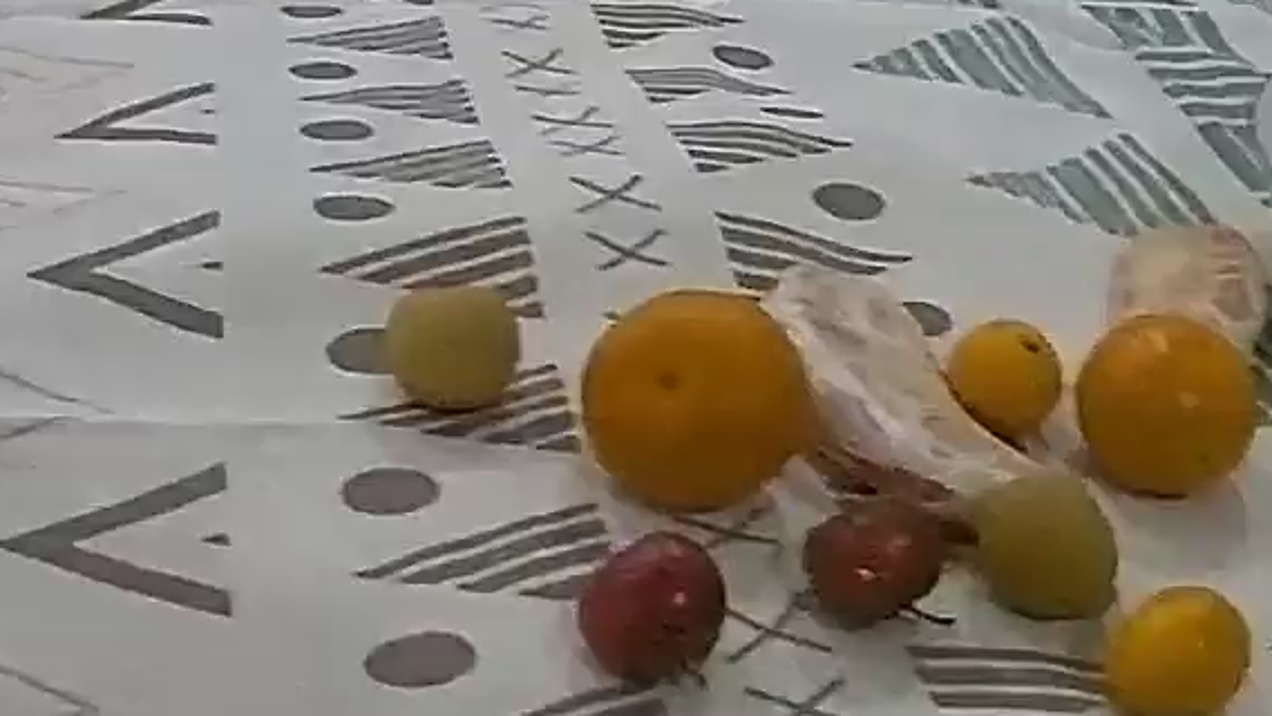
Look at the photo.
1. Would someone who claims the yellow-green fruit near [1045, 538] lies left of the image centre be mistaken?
yes
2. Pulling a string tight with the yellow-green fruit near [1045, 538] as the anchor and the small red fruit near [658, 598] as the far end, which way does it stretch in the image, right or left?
left
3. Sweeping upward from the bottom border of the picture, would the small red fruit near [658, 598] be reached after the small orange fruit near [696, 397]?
no
